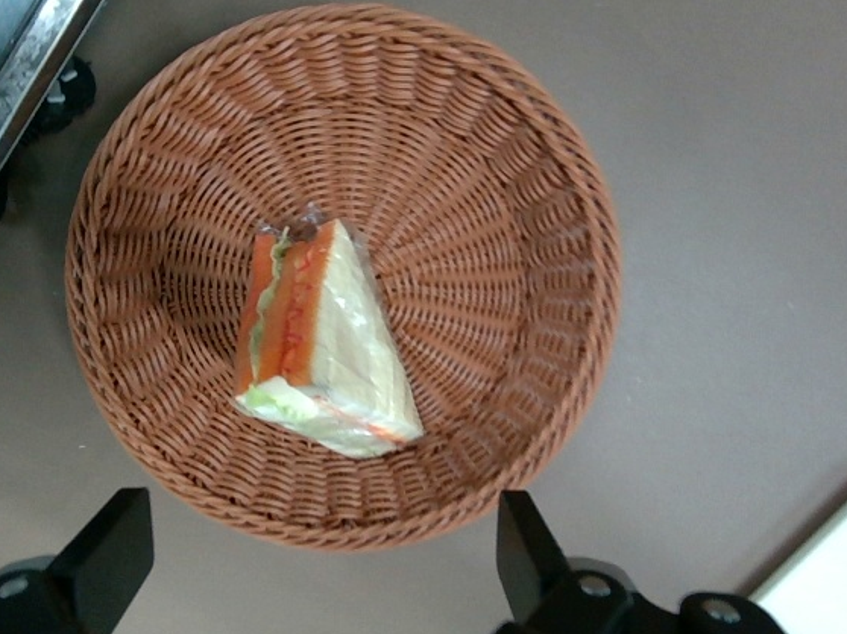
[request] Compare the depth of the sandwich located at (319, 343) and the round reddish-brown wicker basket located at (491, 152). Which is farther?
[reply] The round reddish-brown wicker basket is more distant.
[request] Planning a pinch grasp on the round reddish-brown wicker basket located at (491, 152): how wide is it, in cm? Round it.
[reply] 29 centimetres, roughly.
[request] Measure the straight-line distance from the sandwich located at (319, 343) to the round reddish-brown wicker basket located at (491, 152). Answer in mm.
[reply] Roughly 160 millimetres in a straight line.
